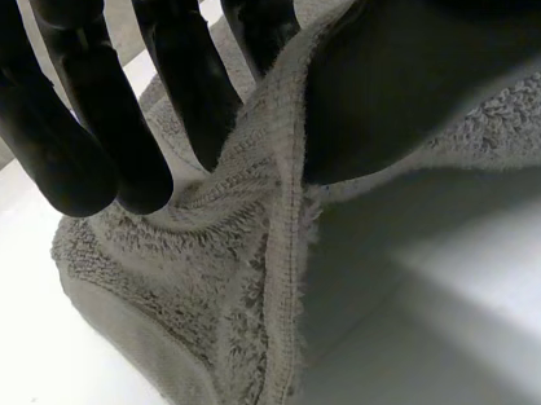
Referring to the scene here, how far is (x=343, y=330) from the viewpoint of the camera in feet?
0.643

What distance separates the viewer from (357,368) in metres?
0.183

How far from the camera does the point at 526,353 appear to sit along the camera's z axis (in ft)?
0.526

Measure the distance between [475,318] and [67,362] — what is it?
20.7cm

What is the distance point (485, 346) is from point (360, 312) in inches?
1.82

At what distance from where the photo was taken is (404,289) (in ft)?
0.642

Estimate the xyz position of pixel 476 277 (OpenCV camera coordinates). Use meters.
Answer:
(0.073, 0.027, 0.185)

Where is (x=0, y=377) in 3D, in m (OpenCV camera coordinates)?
(-0.162, 0.105, 0.289)

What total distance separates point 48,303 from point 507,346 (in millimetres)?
273

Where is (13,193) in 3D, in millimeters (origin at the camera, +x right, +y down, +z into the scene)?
(-266, -10, 505)

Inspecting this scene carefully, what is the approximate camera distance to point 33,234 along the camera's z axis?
1.339 feet

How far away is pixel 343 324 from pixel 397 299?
0.023 meters

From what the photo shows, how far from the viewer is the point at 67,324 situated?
0.965 ft

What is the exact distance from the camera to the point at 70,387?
0.827ft

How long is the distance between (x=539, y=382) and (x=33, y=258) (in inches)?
13.68

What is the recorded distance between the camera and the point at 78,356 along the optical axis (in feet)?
0.876

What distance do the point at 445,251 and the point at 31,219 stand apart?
36.4 cm

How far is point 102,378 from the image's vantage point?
24.5 cm
